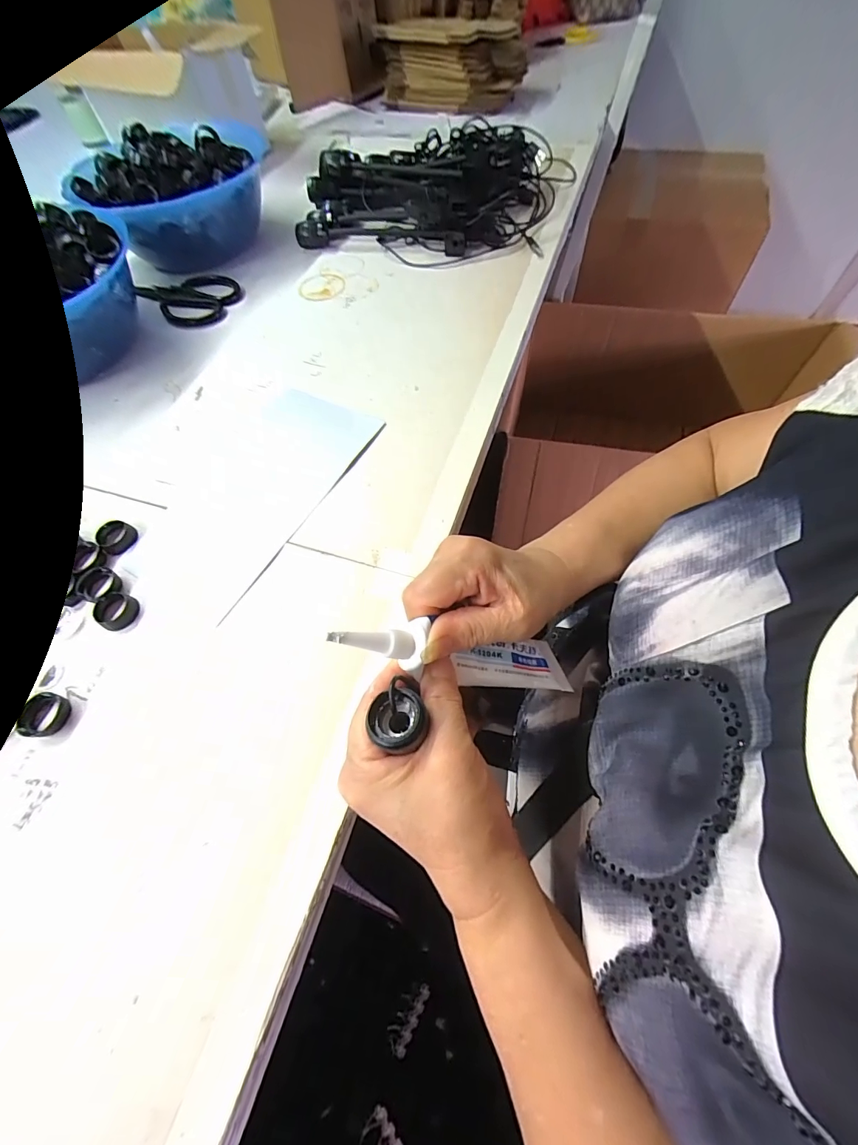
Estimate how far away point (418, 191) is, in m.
0.534
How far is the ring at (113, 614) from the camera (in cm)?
32.5
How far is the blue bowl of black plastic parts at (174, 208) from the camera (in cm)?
54.5
